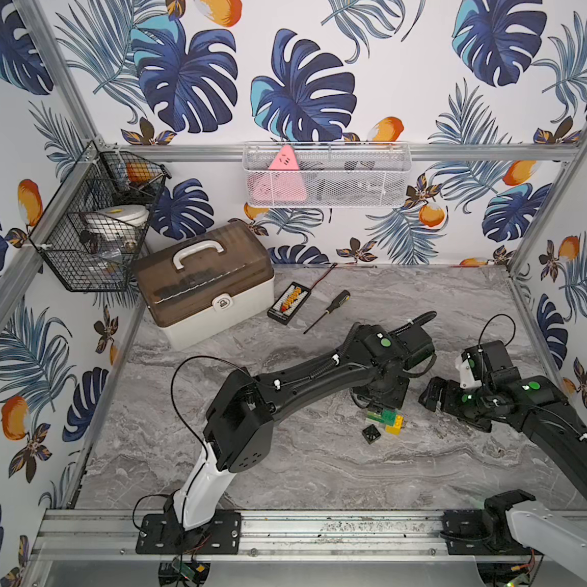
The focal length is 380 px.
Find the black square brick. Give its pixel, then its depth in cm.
(370, 434), 87.2 cm
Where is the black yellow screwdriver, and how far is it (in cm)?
(338, 301), 111.6 cm
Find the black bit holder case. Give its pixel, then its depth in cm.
(289, 302), 111.4 cm
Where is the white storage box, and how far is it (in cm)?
(200, 287), 90.1 cm
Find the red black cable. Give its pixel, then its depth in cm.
(332, 266), 123.4 cm
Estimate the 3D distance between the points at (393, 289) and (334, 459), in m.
0.553
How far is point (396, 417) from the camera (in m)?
0.868
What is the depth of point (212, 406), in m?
0.543
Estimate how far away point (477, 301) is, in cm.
115.5
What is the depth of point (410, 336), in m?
0.660
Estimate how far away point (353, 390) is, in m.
0.745
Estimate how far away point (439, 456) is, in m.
0.862
